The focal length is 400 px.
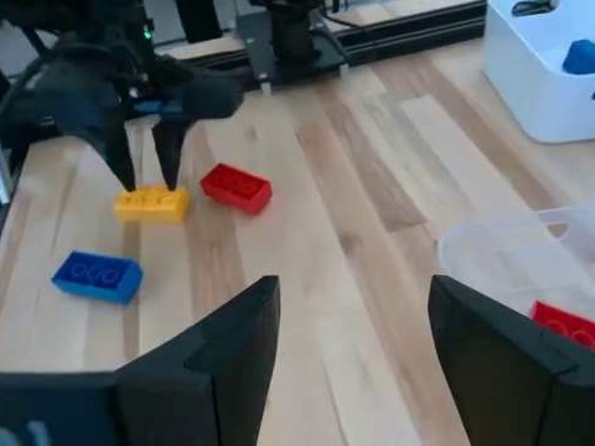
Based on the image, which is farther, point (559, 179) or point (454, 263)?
point (559, 179)

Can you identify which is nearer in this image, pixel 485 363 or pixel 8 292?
pixel 485 363

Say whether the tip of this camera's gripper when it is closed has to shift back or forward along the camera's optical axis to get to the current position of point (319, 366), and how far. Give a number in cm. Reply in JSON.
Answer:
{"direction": "forward", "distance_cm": 18.1}

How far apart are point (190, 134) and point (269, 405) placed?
1.111 feet

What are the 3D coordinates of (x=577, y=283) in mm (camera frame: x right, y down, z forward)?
(219, 47, 302)

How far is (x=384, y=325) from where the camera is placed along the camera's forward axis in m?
0.302

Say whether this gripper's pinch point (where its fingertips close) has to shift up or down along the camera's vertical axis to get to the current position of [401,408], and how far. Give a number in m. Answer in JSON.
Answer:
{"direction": "down", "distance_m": 0.104}

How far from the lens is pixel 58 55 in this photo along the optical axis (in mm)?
305

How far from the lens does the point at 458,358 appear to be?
87 mm

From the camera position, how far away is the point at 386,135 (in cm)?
44.8

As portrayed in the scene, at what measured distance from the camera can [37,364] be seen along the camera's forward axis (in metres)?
0.321

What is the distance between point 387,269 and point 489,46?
1.081 ft

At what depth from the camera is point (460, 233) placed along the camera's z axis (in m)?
0.348

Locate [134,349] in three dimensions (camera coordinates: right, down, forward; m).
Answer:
(-0.126, 0.099, 0.318)

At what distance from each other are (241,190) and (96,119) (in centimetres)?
14.2

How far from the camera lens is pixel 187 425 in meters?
0.052

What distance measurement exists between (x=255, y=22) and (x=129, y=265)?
0.454 meters

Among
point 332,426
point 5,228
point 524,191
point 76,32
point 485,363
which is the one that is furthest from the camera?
point 5,228

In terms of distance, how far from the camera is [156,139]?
35.9cm

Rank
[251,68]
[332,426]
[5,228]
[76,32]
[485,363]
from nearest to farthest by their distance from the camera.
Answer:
1. [485,363]
2. [332,426]
3. [76,32]
4. [5,228]
5. [251,68]

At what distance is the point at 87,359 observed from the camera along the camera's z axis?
1.041ft

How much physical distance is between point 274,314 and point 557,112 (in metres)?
0.401

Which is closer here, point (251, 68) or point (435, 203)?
point (435, 203)

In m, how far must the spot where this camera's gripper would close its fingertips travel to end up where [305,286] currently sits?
0.228

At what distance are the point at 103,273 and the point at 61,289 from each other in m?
0.042

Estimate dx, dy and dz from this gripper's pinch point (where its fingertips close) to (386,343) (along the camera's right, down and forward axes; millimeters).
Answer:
(49, 70, 185)

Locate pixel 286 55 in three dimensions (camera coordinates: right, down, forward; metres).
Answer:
(-0.013, -0.219, 0.529)
